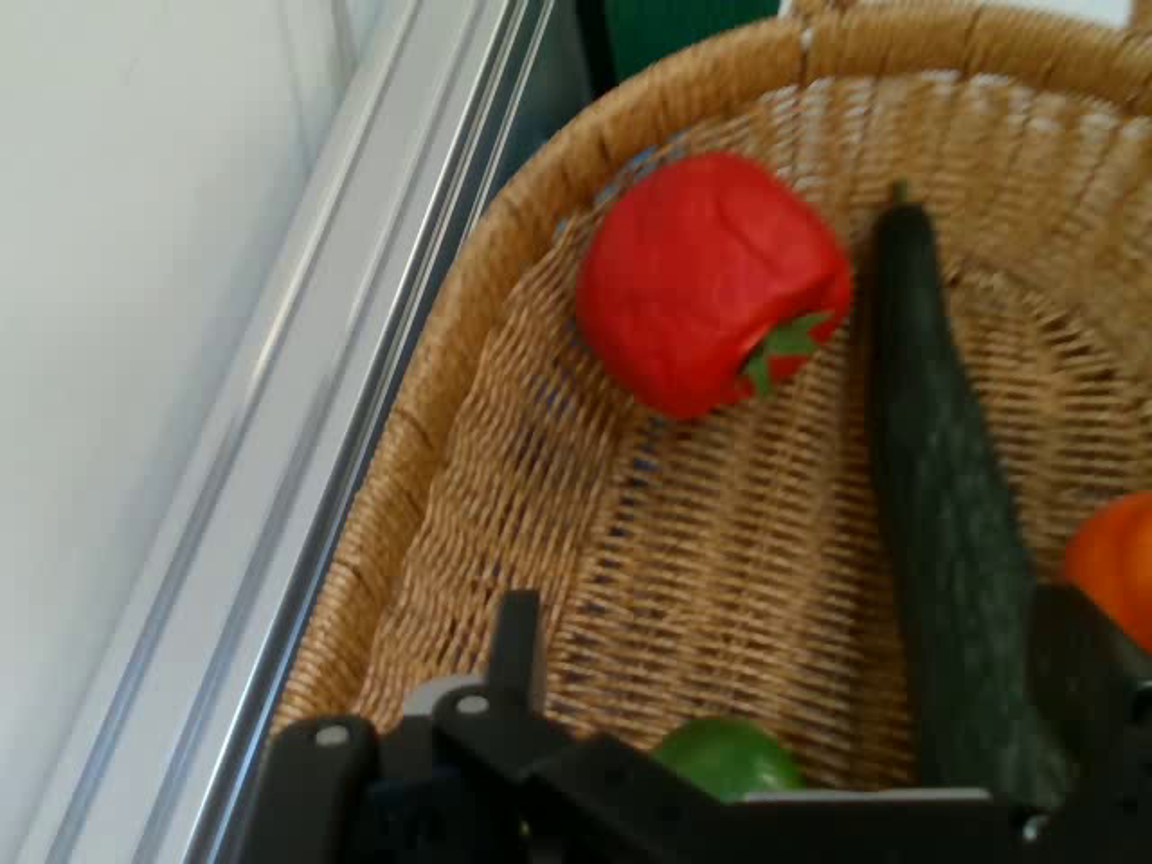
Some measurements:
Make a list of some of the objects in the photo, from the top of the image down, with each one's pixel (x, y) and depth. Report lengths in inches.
- red tomato: [710, 281]; 11.6 in
- dark green cucumber: [960, 557]; 11.0 in
- brown wicker basket: [731, 562]; 12.9 in
- green lime: [733, 760]; 9.9 in

